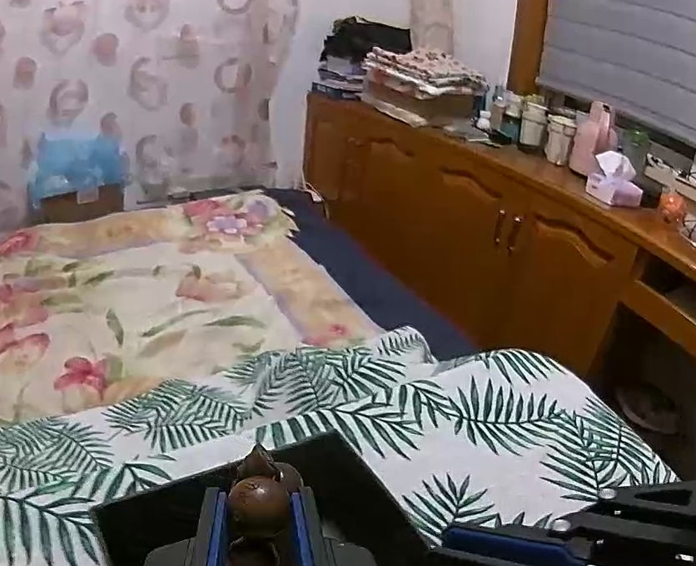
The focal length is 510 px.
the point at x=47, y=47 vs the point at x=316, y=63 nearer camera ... The point at x=47, y=47.
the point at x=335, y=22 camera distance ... 2.1 m.
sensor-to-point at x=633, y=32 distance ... 1.4 m.
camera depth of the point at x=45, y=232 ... 1.1 m.
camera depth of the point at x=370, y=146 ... 1.9 m.
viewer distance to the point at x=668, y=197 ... 1.3 m.
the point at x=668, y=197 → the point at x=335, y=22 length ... 1.5 m.
